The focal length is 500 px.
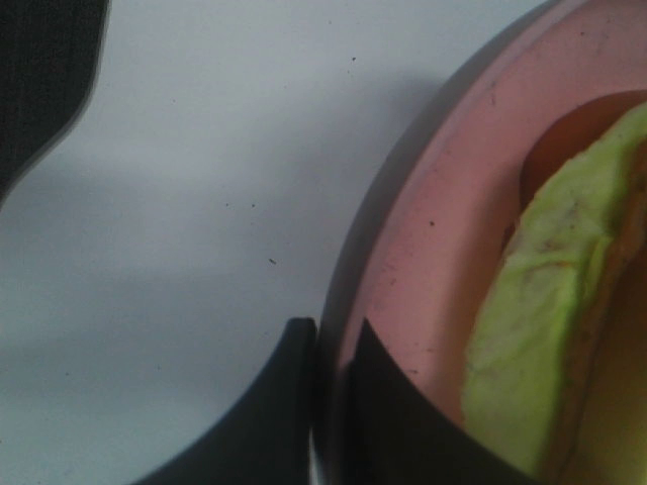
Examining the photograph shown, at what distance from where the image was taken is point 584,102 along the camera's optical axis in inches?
4.92

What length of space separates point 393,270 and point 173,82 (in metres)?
0.128

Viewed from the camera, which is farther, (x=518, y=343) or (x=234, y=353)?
(x=234, y=353)

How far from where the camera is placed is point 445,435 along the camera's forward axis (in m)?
0.070

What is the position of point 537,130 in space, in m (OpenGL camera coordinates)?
(0.052, 0.023, -0.124)

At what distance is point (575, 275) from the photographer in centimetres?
11.7

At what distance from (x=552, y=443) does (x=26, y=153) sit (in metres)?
0.188

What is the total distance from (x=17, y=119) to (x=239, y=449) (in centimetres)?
16.1

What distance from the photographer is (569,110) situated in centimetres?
12.5

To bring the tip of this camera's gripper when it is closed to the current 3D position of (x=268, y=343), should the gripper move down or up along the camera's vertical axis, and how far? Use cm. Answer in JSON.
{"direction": "down", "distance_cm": 3.0}

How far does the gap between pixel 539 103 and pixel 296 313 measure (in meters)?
0.170

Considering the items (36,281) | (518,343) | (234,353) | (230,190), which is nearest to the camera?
(518,343)

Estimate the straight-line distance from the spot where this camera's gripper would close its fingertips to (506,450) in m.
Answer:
0.049

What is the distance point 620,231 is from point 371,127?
0.145 metres

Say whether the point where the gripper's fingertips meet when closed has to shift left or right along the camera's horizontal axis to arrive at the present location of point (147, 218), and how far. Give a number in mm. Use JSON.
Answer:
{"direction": "left", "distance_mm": 73}

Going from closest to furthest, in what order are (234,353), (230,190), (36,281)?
1. (36,281)
2. (230,190)
3. (234,353)

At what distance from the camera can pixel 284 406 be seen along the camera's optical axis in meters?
0.079

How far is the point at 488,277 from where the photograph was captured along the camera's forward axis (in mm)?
129

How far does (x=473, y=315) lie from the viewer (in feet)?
0.423

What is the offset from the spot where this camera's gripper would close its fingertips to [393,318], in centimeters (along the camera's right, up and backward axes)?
(1.7, 0.8, -0.1)

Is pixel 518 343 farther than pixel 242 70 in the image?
No

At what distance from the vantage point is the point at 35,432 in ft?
0.701

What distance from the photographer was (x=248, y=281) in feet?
0.789

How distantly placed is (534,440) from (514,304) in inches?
1.27

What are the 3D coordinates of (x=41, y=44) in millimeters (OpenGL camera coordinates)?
(-97, 61, -175)

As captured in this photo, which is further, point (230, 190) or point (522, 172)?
point (230, 190)

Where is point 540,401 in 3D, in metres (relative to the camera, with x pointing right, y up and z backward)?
(0.051, -0.042, -0.119)
